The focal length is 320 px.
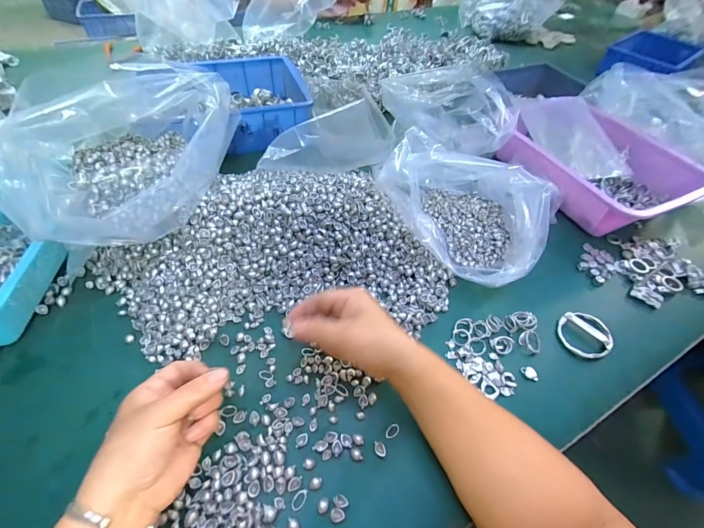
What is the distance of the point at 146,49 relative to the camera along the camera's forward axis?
27.61 inches

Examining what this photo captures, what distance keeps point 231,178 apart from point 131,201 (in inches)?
4.85

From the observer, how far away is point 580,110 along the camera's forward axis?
59.7 centimetres

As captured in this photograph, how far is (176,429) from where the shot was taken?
0.781ft

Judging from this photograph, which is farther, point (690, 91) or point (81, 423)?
point (690, 91)

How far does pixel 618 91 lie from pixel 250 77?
2.283 ft

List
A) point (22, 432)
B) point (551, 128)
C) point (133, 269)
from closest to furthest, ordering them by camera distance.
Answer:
point (22, 432)
point (133, 269)
point (551, 128)

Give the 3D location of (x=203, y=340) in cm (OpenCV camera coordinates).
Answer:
(-17.0, 8.7, 36.6)

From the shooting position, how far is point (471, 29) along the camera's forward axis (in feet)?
3.379

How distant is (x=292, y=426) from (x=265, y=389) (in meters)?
0.048

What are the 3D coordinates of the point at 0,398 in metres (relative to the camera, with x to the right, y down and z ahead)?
(-0.354, 0.135, 0.325)

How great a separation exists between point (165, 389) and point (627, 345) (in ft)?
1.626

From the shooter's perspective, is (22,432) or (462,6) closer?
(22,432)

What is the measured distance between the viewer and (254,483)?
0.288 metres

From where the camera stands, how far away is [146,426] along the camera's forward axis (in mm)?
225

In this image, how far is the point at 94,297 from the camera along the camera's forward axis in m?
0.393

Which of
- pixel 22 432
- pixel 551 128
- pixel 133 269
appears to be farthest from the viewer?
pixel 551 128

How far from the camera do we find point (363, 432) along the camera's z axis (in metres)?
0.320

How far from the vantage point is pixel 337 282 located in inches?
16.76

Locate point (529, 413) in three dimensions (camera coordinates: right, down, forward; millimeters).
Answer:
(187, 158, 340)

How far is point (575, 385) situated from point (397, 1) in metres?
2.532

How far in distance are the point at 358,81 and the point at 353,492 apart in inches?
28.74

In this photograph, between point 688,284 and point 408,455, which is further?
point 688,284
